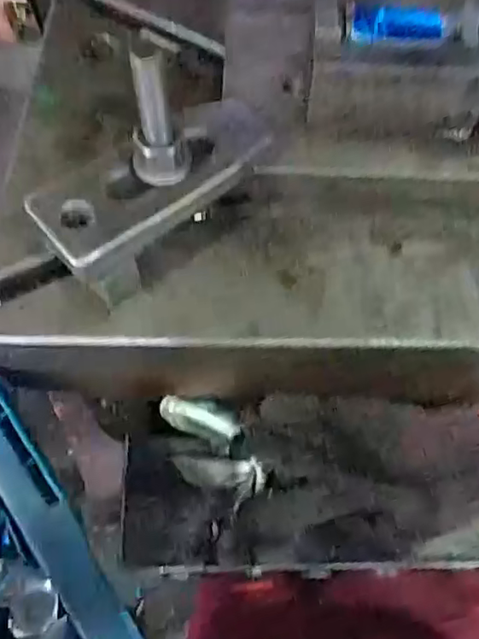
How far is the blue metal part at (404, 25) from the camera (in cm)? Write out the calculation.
Endpoints: (350, 22), (447, 25)
True span ≈ 6.4 cm
Apparent span = √((447 − 350)² + (25 − 22)²) = 97 px
Focal length ≈ 580 px
Distance from the camera = focal length × true span ÷ apparent span = 580 × 6.4 ÷ 97 = 38.3 cm
